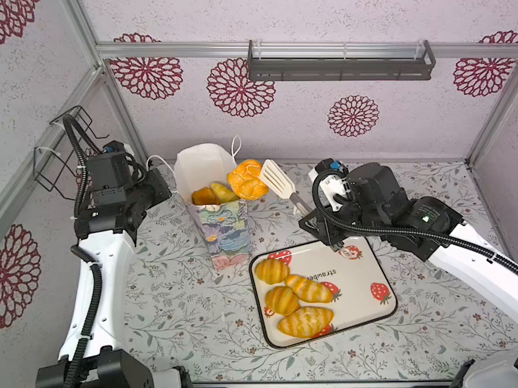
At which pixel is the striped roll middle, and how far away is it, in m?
(315, 291), 0.892 m
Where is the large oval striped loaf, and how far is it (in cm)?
(305, 321), 83.2 cm
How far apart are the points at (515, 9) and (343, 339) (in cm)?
94.6
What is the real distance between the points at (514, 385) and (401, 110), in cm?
83.1
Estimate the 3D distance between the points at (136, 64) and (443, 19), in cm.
85.5
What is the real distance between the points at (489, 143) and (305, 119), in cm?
63.8
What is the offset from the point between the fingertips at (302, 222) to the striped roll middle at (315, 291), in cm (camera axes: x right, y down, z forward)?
3.7, 19.4, 19.6
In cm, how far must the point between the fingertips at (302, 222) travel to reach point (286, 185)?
8.2
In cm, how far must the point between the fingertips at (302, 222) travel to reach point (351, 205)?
12.9
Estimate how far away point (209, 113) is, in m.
1.127
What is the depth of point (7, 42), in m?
0.675
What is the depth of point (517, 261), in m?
1.040
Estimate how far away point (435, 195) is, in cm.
115.1
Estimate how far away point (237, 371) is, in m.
0.811
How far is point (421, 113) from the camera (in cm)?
113.8
